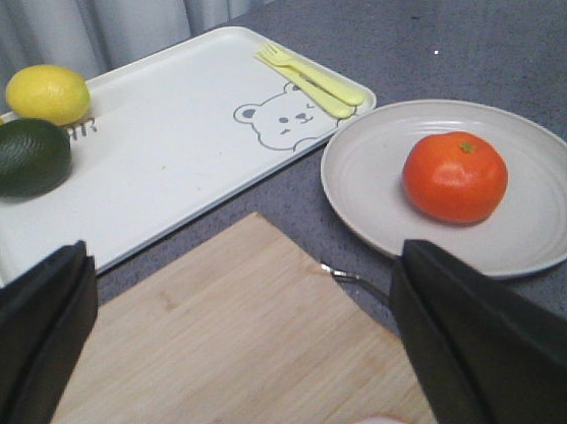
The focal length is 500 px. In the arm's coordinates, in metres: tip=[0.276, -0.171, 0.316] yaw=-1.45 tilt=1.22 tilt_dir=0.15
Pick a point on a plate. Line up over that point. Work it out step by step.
Plate: at (520, 240)
Spot straight below the gripper: below the image
Offset right in the image ≈ 0.196 m
Offset up in the image ≈ 0.173 m
Image right, in the arm's axes = (cos(yaw), sin(yaw)) = (cos(-1.45), sin(-1.45)) = (0.121, -0.993)
Image up, in the arm's axes = (-sin(yaw), cos(yaw)) = (0.993, 0.121)
Move = offset right × image right + offset up × image up = 0.196 × (0.121, -0.993) + 0.173 × (0.993, 0.121) = (0.196, -0.174) m
Target = tip + move = (0.276, -0.171) + (0.196, -0.174) = (0.472, -0.345) m
Distance to move = √(0.196² + (-0.174)²) = 0.262 m
Lined up before the move (within 0.02 m)? 0.262 ≥ 0.02, so no
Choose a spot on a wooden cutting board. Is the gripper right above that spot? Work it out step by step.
Wooden cutting board: at (239, 332)
Spot straight below the gripper: below the image
Offset right in the image ≈ -0.007 m
Offset up in the image ≈ 0.101 m
Image right, in the arm's axes = (cos(yaw), sin(yaw)) = (cos(-1.45), sin(-1.45)) = (0.121, -0.993)
Image up, in the arm's axes = (-sin(yaw), cos(yaw)) = (0.993, 0.121)
Move = offset right × image right + offset up × image up = -0.007 × (0.121, -0.993) + 0.101 × (0.993, 0.121) = (0.099, 0.019) m
Target = tip + move = (0.276, -0.171) + (0.099, 0.019) = (0.375, -0.152) m
Distance to move = √(0.099² + 0.019²) = 0.101 m
Lined up (within 0.02 m)? 0.101 ≥ 0.02, so no
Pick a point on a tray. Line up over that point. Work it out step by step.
Tray: at (185, 129)
Spot straight below the gripper: below the image
Offset right in the image ≈ -0.062 m
Offset up in the image ≈ 0.333 m
Image right, in the arm's axes = (cos(yaw), sin(yaw)) = (cos(-1.45), sin(-1.45)) = (0.121, -0.993)
Image up, in the arm's axes = (-sin(yaw), cos(yaw)) = (0.993, 0.121)
Move = offset right × image right + offset up × image up = -0.062 × (0.121, -0.993) + 0.333 × (0.993, 0.121) = (0.323, 0.102) m
Target = tip + move = (0.276, -0.171) + (0.323, 0.102) = (0.599, -0.069) m
Distance to move = √(0.323² + 0.102²) = 0.339 m
Lined up before the move (within 0.02 m)? 0.339 ≥ 0.02, so no
